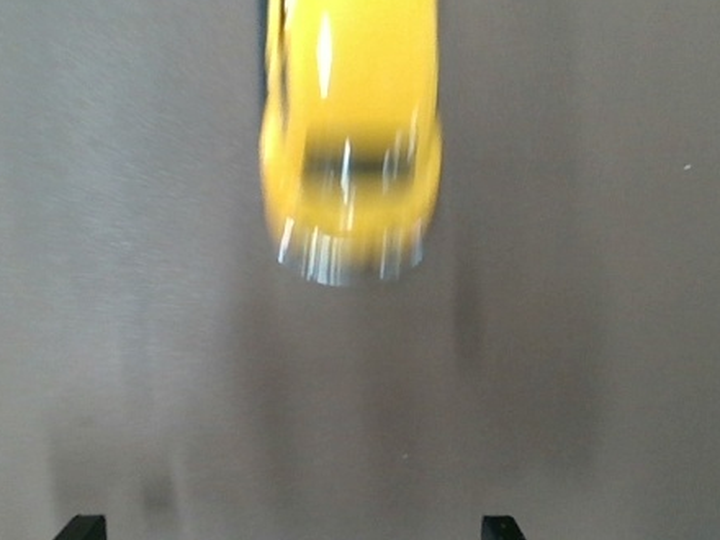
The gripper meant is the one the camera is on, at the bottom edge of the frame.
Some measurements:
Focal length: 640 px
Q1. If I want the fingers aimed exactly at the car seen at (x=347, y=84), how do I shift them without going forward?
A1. 1.3 cm to the right, 10.7 cm up

